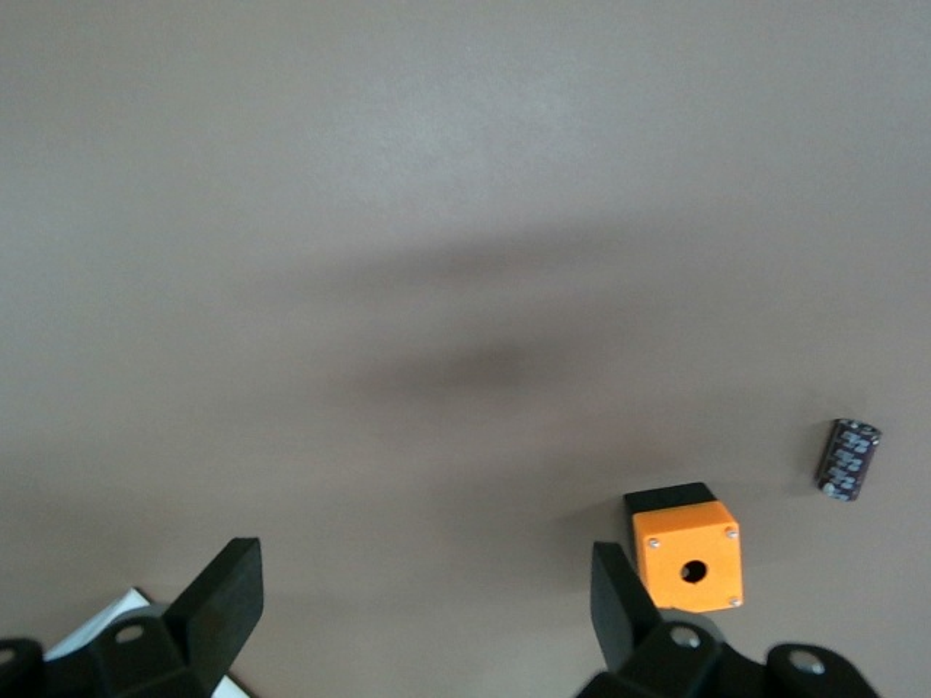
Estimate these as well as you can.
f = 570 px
The distance from the fingertips to the small black cylinder at <847, 458> is 43 centimetres.
